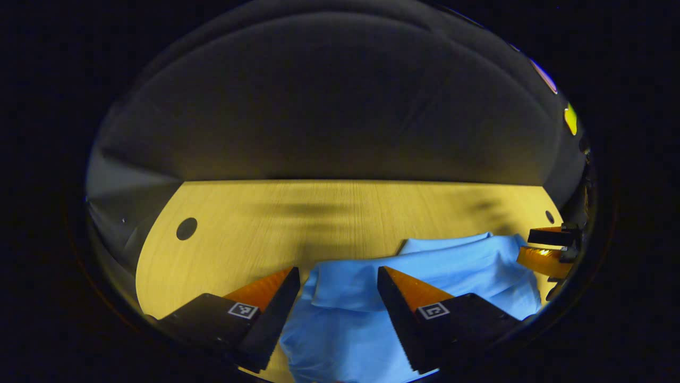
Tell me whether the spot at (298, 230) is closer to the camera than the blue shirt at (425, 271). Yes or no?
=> No
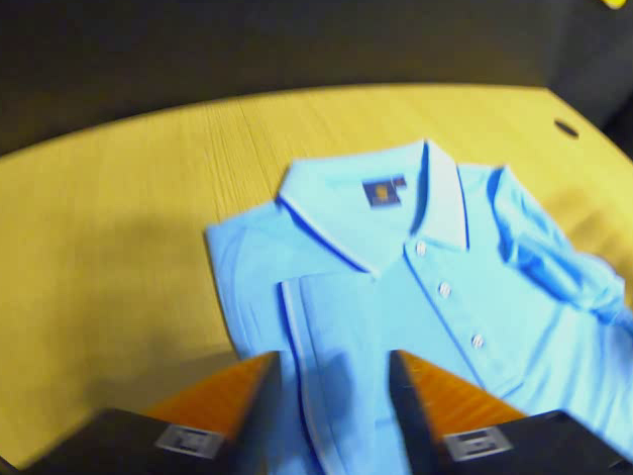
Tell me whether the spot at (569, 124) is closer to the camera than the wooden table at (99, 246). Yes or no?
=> No
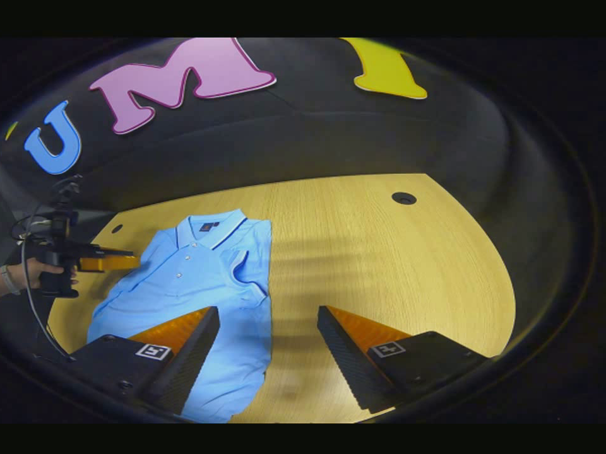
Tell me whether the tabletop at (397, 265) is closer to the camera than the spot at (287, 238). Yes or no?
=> Yes
